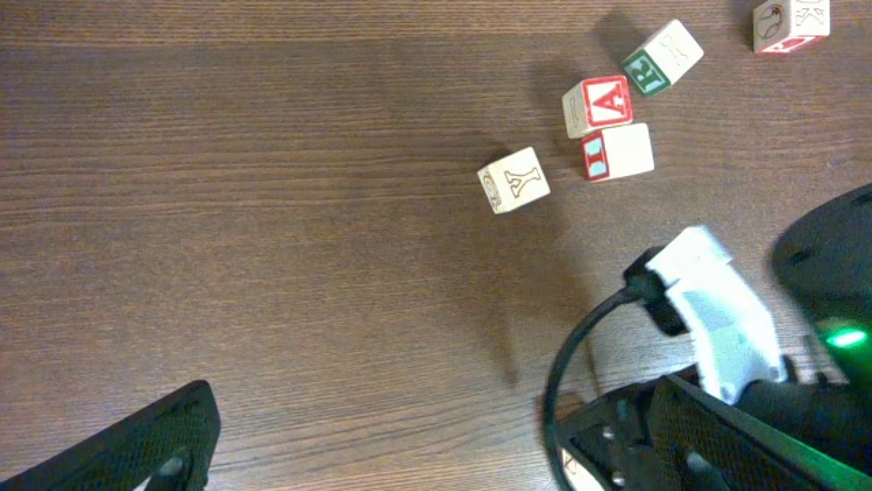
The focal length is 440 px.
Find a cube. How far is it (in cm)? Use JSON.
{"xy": [658, 63], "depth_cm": 27.7}
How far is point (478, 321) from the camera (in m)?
0.296
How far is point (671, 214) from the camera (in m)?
0.313
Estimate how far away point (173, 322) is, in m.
0.272
